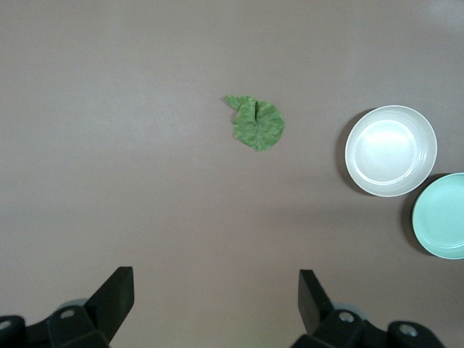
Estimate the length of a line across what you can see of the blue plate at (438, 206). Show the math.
Actual span: about 17.8 cm
Edge pixels: (438, 179), (438, 256)
Span in pixels = 256 - 179 = 77 px
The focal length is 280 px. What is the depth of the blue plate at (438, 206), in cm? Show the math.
Distance from the camera = focal length * actual span / span in pixels = 280 * 17.8 / 77 = 64.7 cm
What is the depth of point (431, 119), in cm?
61.8
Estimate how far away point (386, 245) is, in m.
0.656
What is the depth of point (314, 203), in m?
0.646
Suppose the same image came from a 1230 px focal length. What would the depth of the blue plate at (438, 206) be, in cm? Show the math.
Distance from the camera = focal length * actual span / span in pixels = 1230 * 17.8 / 77 = 284.3 cm
